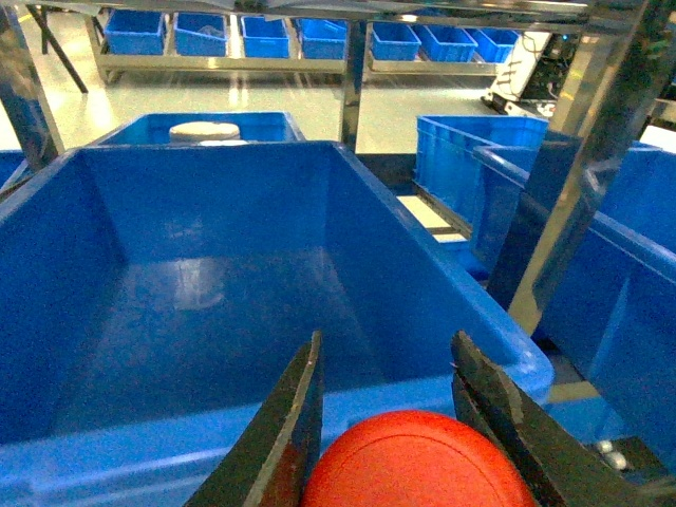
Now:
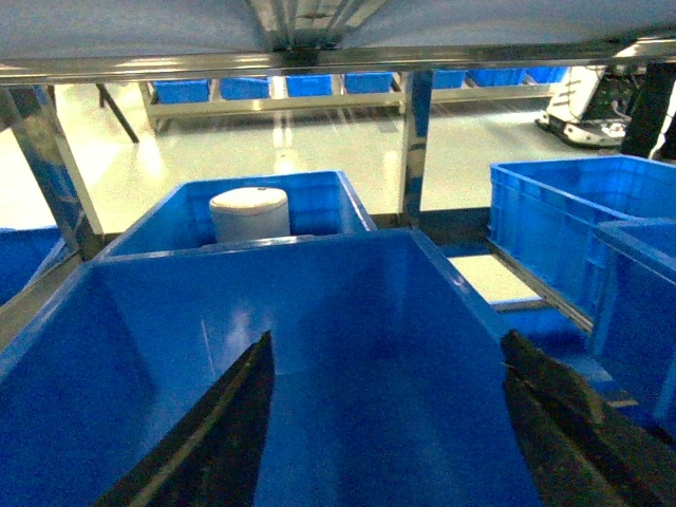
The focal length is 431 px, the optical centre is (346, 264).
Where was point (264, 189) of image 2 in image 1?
[219, 123]
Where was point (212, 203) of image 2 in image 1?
[172, 130]
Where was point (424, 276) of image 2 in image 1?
[338, 170]
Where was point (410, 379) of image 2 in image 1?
[329, 258]
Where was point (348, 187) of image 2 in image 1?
[292, 123]
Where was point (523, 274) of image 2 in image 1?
[437, 207]
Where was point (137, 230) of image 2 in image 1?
[109, 139]
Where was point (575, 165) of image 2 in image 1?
[487, 121]
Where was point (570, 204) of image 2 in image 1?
[468, 142]
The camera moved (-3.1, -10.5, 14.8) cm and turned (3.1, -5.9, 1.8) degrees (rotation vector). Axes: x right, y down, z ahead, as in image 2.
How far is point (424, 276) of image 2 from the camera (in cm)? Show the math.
Match in image 1: (338, 170)
Lens distortion: small
Without the rotation = (338, 170) rotated by (-3.1, 5.9, -1.8) degrees = (380, 194)
Parallax in y = 194 - 276 = -82 px
Pixels from centre = 194 - 264 = -70 px
Depth = (focal length × move down - pixels from centre × move ahead) / parallax = (431 × (-10.5) - (-70) × 14.8) / (-82) = (-4525.5 - (-1036)) / (-82) = -3489.5 / (-82) = 42.6 cm
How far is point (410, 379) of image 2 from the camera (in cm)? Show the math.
Match in image 1: (329, 258)
Lens distortion: small
Without the rotation = (329, 258) rotated by (-3.1, 5.9, -1.8) degrees = (374, 281)
Parallax in y = 281 - 379 = -98 px
Pixels from centre = 281 - 264 = 17 px
Depth = (focal length × move down - pixels from centre × move ahead) / parallax = (431 × (-10.5) - 17 × 14.8) / (-98) = (-4525.5 - 251.6) / (-98) = -4777.1 / (-98) = 48.7 cm
